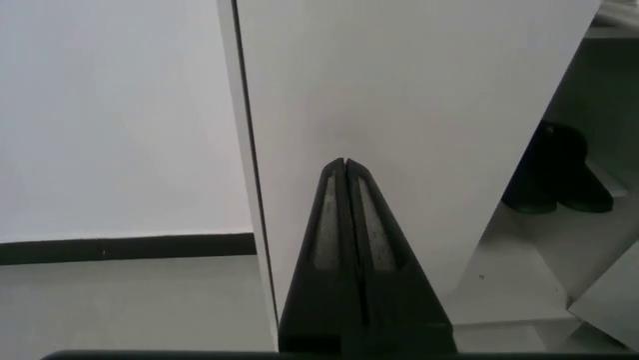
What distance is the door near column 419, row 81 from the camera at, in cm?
The depth is 23.9 centimetres.
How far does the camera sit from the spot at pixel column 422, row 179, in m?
Roughly 0.302 metres from the viewpoint.
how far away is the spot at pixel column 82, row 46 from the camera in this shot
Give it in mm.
Close to 467 millimetres.
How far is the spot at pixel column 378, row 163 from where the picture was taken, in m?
The spot at pixel column 378, row 163 sits about 0.281 metres away.
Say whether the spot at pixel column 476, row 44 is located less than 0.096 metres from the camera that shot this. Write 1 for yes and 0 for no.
0
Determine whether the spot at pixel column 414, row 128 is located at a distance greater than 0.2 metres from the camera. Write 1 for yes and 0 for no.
1
